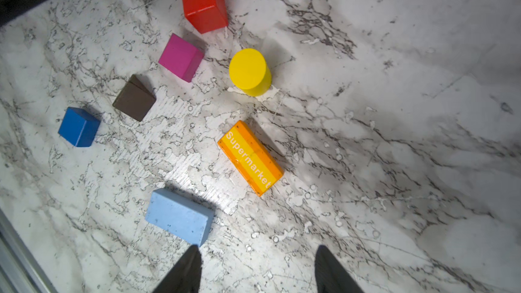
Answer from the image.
<question>Okay, and how long is the light-blue brick at <179, 215>?
A: 0.063 m B: 0.024 m C: 0.039 m D: 0.015 m</question>
<answer>A</answer>
